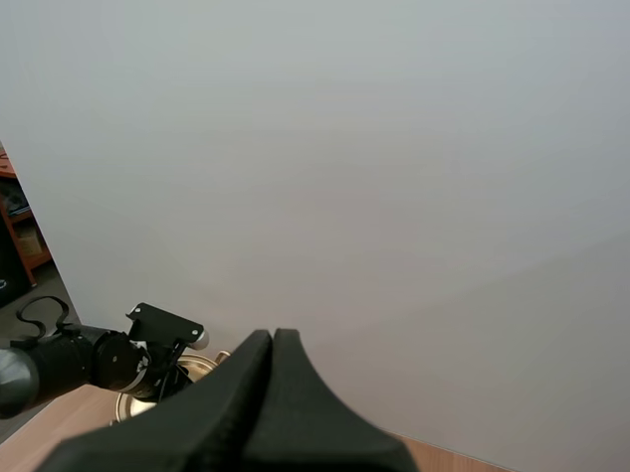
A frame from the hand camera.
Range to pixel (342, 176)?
18.1 inches
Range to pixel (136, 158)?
22.3 inches
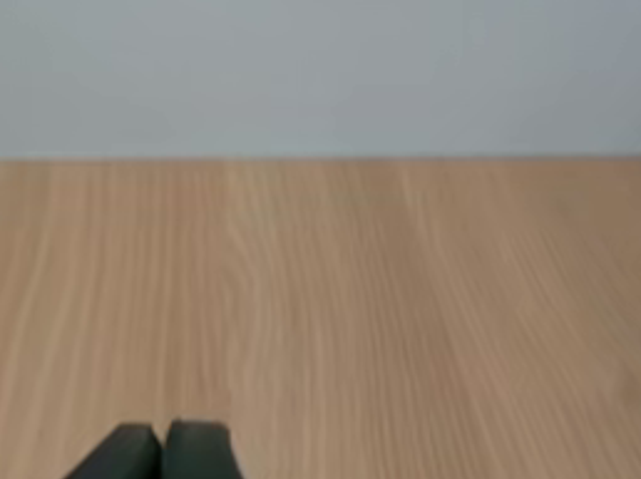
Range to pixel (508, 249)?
16.5 inches
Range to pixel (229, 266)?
15.6 inches
